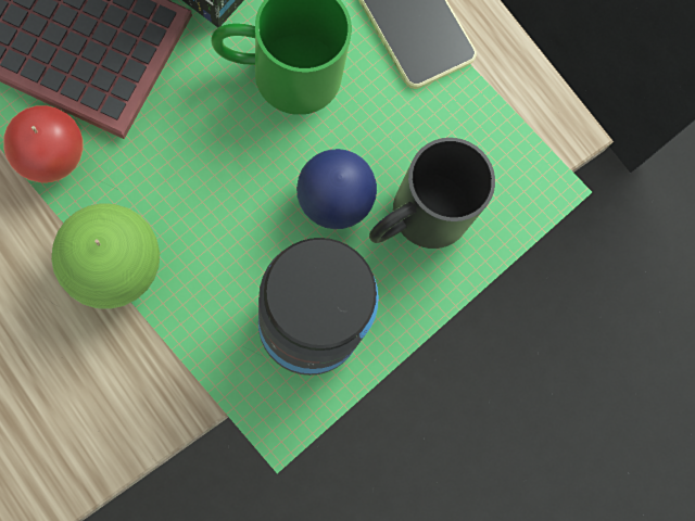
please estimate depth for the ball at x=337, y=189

Around 779 millimeters

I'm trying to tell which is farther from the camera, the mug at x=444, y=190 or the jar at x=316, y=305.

The mug

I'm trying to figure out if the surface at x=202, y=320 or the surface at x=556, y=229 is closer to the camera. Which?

The surface at x=202, y=320

